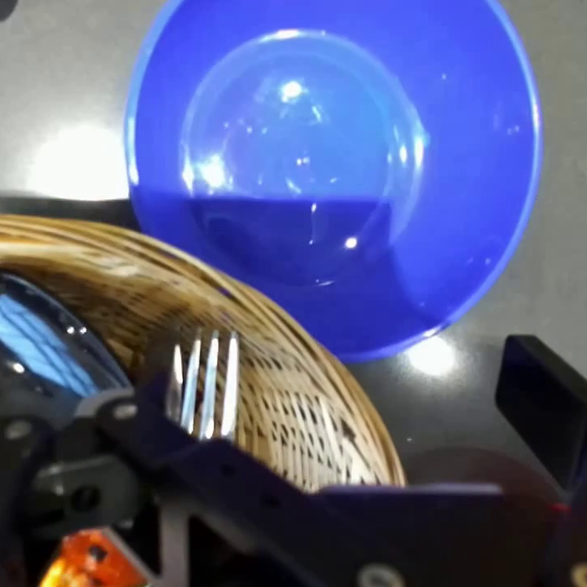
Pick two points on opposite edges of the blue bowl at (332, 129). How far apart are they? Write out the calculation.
Actual span ≈ 13.9 cm
Edges: (130, 180), (536, 180)
Span in the image = 536 - 130 = 406 px
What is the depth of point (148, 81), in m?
0.186
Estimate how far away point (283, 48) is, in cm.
23.0
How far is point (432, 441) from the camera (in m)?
0.259
